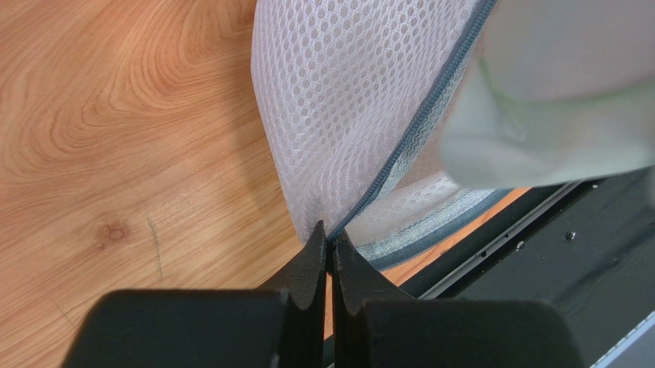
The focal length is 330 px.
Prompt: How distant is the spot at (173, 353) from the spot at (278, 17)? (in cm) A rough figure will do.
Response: About 14 cm

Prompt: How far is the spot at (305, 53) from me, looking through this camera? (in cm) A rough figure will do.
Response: About 14 cm

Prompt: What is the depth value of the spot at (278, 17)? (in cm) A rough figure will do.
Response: About 14 cm

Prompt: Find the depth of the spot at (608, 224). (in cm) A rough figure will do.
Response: About 24 cm

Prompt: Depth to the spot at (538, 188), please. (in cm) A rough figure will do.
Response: About 22 cm

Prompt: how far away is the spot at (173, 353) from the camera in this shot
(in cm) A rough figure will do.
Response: About 3 cm

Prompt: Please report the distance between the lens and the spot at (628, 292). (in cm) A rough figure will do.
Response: About 24 cm

